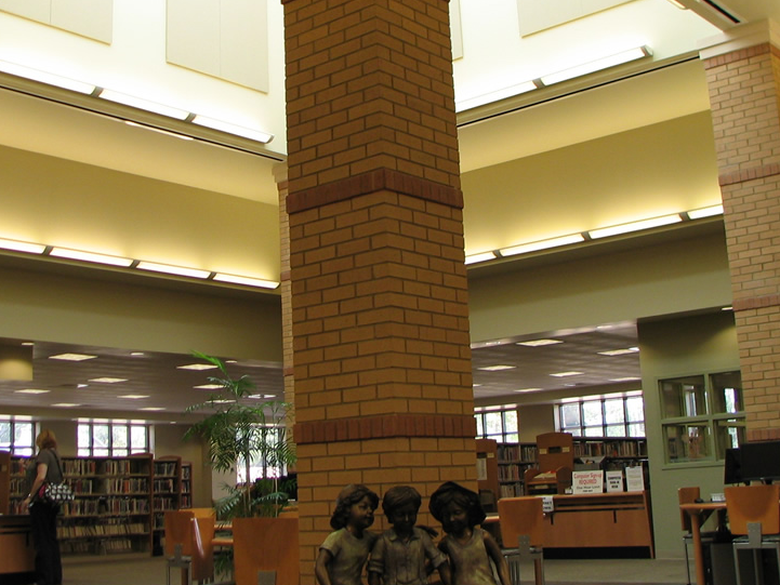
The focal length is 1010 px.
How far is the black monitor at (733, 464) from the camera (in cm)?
937.5
